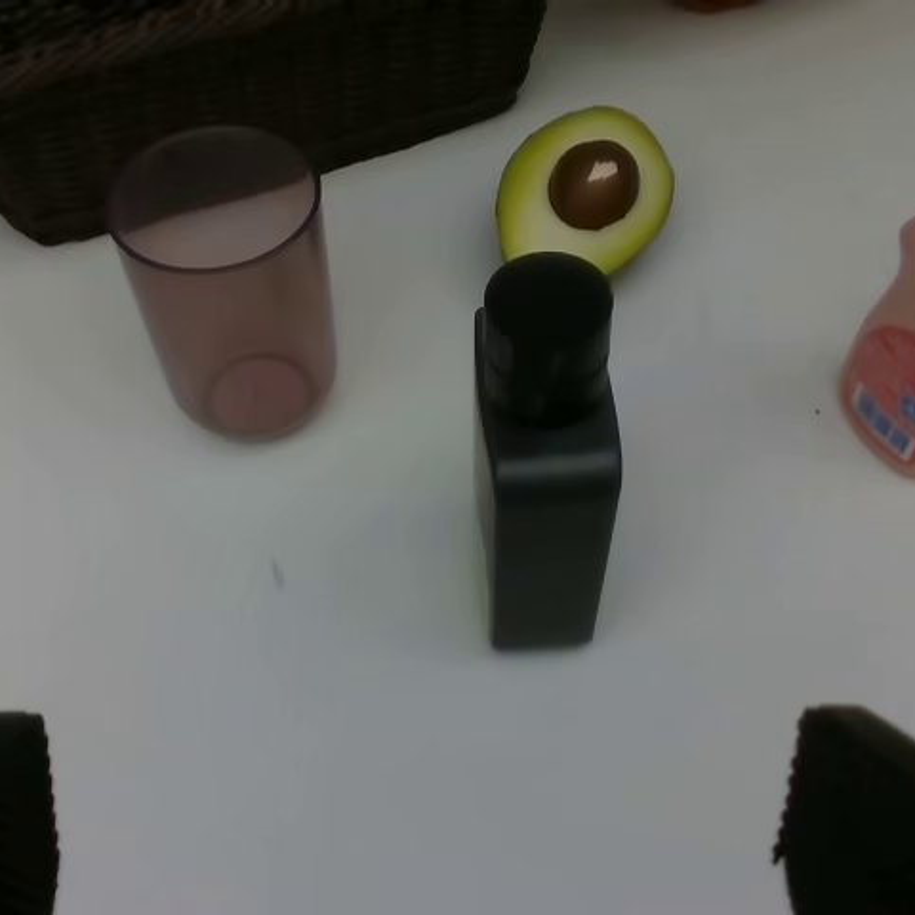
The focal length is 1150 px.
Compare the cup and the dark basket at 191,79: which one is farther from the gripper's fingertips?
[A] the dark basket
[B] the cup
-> A
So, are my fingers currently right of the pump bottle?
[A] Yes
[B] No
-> B
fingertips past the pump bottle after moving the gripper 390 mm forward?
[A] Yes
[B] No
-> A
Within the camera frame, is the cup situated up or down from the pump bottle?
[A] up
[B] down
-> A
